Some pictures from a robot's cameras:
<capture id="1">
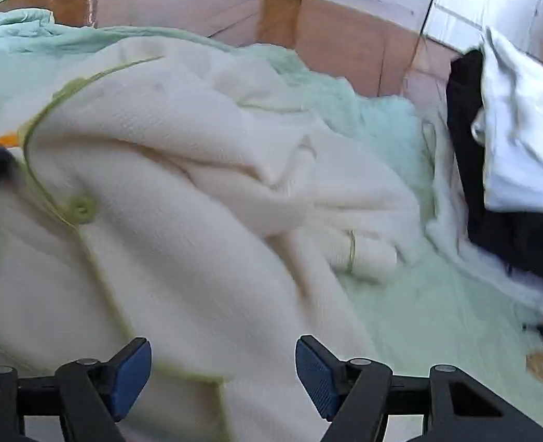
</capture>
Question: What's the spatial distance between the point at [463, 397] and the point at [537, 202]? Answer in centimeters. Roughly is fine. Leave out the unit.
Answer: 25

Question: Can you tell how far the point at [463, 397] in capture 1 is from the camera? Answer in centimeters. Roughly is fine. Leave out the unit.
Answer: 8

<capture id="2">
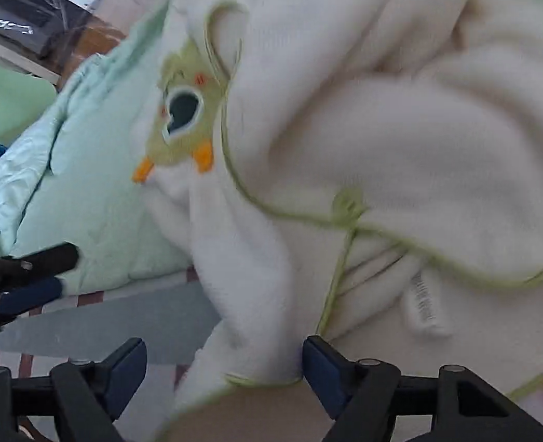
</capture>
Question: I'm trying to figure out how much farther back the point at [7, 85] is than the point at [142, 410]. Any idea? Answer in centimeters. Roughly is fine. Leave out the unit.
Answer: 70

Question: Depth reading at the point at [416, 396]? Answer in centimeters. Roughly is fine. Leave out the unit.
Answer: 9

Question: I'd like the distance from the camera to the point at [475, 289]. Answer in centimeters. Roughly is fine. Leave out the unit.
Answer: 16

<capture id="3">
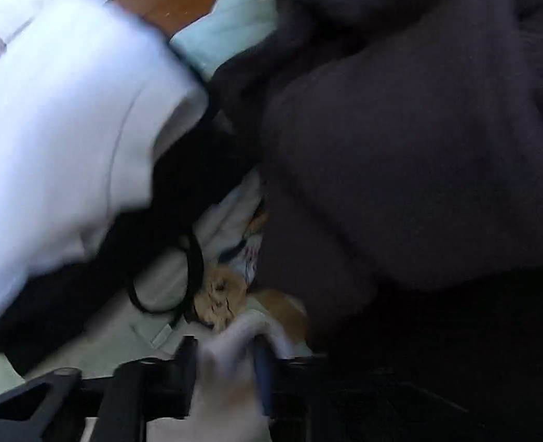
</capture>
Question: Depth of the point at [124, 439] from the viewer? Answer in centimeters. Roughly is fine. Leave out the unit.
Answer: 6

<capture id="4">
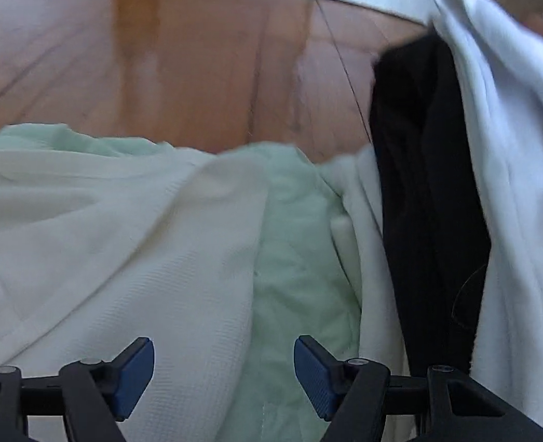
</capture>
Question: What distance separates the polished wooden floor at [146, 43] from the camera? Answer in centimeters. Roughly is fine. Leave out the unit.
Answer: 56

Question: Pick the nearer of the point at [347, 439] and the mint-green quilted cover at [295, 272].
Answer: point at [347, 439]

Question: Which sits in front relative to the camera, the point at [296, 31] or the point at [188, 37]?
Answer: point at [188, 37]

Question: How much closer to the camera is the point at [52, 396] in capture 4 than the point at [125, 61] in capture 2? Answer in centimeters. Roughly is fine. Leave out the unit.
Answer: 46

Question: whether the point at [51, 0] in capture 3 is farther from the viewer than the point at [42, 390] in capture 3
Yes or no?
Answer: yes

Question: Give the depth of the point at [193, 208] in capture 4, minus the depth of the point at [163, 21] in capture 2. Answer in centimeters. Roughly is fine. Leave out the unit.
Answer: -25

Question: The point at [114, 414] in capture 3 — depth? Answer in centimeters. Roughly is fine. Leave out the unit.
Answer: 6

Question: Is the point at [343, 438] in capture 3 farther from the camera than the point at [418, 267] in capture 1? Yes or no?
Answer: no

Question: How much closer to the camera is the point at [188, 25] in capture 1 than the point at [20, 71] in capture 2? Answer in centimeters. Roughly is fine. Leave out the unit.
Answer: 31

